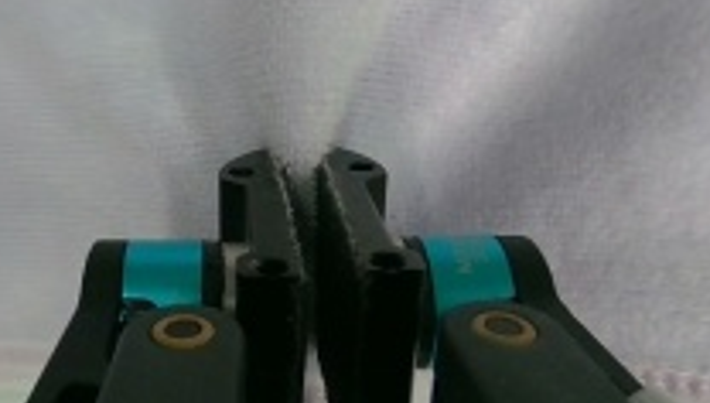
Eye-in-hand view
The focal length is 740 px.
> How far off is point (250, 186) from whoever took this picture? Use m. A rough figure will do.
Approx. 0.09 m.
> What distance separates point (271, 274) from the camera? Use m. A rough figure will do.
Approx. 0.08 m.
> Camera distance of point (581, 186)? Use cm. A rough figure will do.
Approx. 13 cm.
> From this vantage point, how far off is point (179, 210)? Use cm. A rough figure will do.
Approx. 12 cm.
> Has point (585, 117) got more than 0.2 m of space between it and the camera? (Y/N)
N.
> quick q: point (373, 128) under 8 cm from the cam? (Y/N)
N.
